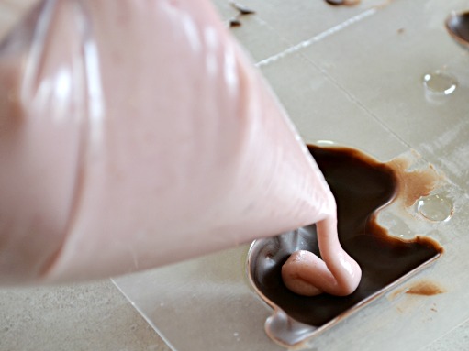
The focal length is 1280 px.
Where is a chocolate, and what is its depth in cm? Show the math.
Location: (353, 237)
Edges: (285, 312), (396, 170)
Size in the image = √((396 − 285)² + (312 − 170)²) = 180 px
Actual size ≈ 6.0 cm
Depth = focal length × actual size ÷ size in the image = 1280 × 6.0 ÷ 180 = 42.7 cm
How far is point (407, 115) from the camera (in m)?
0.467
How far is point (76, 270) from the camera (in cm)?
34.0
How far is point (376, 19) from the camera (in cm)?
51.1
